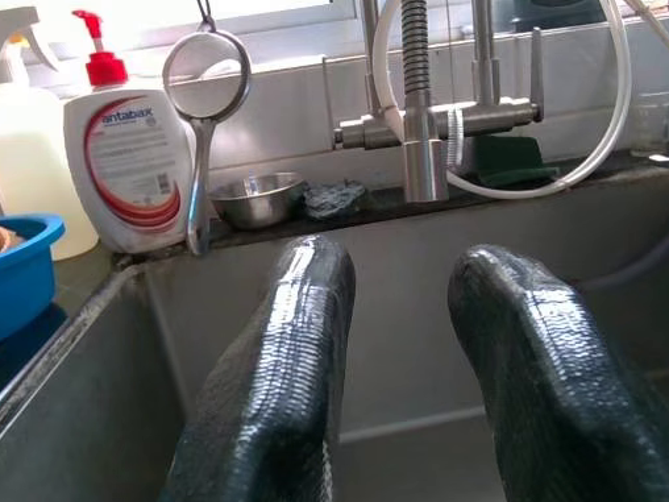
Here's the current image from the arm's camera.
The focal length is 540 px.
Is the distance from the camera to pixel 410,405 smaller than the distance from the camera to pixel 157,150?
(a) Yes
(b) No
(b) No
Hey, which is nearer the camera, pixel 59,220 or pixel 36,414?
(a) pixel 36,414
(b) pixel 59,220
(a) pixel 36,414
Pixel 96,177 — depth?
(a) 86.4 centimeters
(b) 42.4 centimeters
(c) 60.5 centimeters
(b) 42.4 centimeters
So how far away from us is pixel 410,478 in this picture?
(a) 81.8 centimeters
(b) 47.1 centimeters
(b) 47.1 centimeters
Can you tell if pixel 133,241 is more than 60 centimeters away from the camera?
(a) No
(b) Yes
(a) No
Please estimate how far pixel 157,150 lies from pixel 59,220.
(a) 9.8 centimeters
(b) 1.4 centimeters
(c) 5.1 centimeters
(d) 2.6 centimeters
(a) 9.8 centimeters
